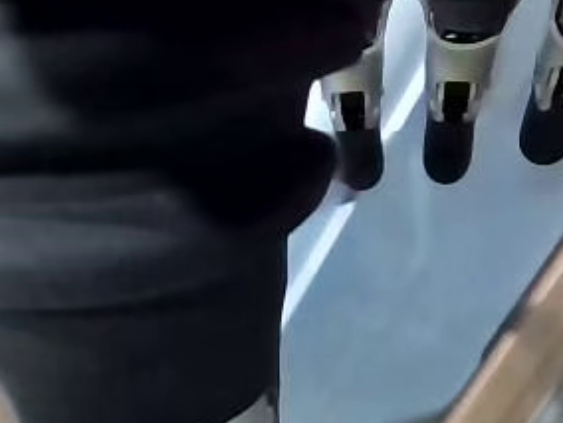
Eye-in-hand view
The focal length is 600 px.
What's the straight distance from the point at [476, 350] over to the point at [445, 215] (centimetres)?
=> Approx. 18.2 cm
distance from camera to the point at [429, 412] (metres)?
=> Approx. 0.415 m
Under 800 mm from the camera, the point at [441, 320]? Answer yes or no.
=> Yes
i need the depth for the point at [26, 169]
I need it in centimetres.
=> Approx. 5.3 cm
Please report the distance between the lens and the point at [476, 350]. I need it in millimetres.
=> Approx. 412 mm
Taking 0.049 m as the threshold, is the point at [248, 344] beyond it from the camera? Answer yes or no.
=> Yes
